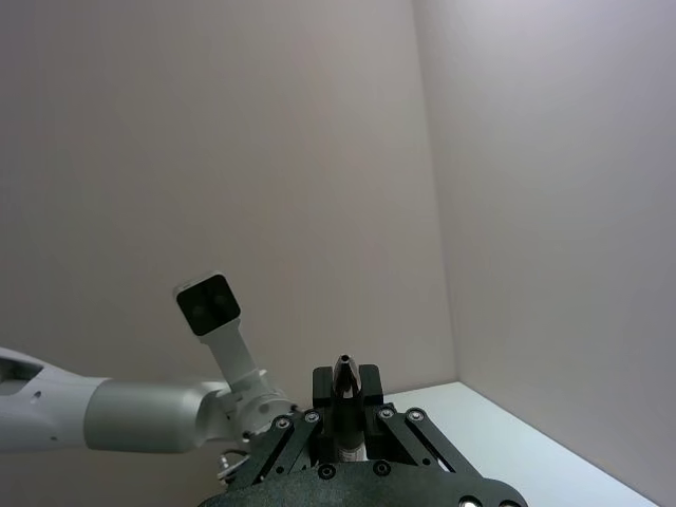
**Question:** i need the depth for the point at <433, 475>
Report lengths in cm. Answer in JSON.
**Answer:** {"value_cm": 9.4}

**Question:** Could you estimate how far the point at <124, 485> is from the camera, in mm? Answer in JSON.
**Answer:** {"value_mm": 877}

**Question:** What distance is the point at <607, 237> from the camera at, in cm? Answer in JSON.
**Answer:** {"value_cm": 51.5}

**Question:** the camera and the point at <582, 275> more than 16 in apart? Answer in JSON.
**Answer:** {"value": true}

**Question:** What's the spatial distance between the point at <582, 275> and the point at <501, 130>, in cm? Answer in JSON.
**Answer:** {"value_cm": 27.5}

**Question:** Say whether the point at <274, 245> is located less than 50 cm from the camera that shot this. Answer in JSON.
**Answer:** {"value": false}

